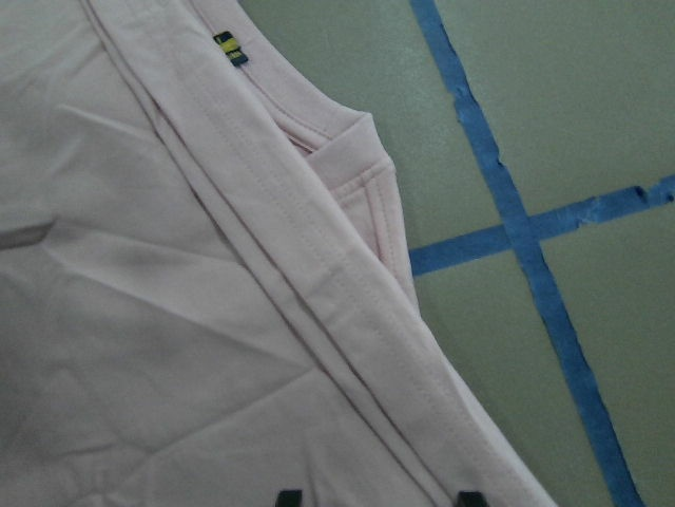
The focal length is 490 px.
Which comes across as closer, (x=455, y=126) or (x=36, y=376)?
(x=36, y=376)

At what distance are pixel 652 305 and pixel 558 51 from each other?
0.106 metres

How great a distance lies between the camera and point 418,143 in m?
0.187

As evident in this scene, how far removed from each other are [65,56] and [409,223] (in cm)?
15.1

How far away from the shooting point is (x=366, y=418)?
0.157m

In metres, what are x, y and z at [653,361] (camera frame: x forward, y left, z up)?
(0.165, -0.107, -0.037)

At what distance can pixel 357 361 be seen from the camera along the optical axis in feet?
0.521

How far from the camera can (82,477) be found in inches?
6.11

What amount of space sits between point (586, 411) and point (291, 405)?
0.319 ft

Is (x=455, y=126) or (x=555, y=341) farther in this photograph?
(x=455, y=126)

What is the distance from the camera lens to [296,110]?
0.609 ft

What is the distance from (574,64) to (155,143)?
6.57 inches

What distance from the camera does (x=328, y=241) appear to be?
0.545ft

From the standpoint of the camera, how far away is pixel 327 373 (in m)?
0.162

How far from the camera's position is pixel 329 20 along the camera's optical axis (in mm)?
203

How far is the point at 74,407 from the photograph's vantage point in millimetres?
159

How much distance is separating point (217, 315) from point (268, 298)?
0.058 ft

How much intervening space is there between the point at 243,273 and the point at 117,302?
1.70 inches

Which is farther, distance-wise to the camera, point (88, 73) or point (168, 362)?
point (88, 73)

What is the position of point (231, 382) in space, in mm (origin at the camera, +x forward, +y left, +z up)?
(160, 35, -43)

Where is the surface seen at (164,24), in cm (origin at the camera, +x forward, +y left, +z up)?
(19.2, 6.9, 8.9)
